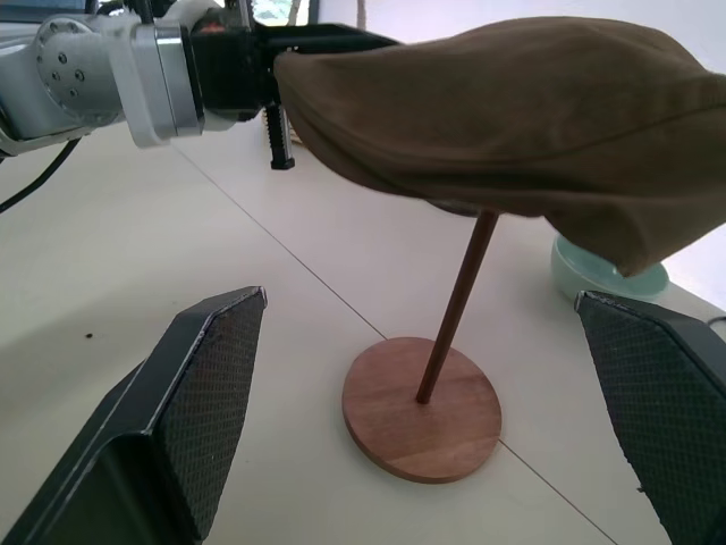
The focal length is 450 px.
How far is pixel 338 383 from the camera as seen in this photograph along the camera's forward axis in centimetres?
40.6

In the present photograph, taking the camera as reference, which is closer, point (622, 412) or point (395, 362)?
point (622, 412)

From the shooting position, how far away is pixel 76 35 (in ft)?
0.777

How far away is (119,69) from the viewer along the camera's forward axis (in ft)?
0.754

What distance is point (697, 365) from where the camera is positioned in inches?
2.58

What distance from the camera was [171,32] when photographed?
22.7 centimetres

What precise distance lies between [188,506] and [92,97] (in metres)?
0.259

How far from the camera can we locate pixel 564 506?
13.72 inches

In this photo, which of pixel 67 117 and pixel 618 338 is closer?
pixel 618 338

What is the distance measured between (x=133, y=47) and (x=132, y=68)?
10 millimetres

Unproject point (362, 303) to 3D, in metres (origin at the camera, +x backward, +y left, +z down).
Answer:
(-0.485, -0.005, 0.034)

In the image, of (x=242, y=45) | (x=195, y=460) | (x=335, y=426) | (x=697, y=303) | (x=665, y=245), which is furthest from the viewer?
(x=697, y=303)

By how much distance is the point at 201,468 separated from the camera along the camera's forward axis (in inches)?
2.66

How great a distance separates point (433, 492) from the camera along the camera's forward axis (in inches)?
13.56

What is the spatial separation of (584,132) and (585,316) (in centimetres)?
9.6

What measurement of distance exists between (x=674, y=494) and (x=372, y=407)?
32.6cm

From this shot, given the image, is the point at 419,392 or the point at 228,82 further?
the point at 419,392

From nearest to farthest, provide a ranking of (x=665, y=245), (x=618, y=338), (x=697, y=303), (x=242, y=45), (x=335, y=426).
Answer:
1. (x=618, y=338)
2. (x=665, y=245)
3. (x=242, y=45)
4. (x=335, y=426)
5. (x=697, y=303)

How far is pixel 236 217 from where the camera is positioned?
1.876 feet

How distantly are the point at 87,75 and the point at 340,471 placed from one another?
31.2 centimetres

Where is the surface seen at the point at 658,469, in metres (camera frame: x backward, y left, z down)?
(-0.073, -0.050, 0.032)

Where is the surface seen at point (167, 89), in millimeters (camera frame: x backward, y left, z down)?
(-236, 101, -97)

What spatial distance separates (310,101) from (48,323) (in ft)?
1.159
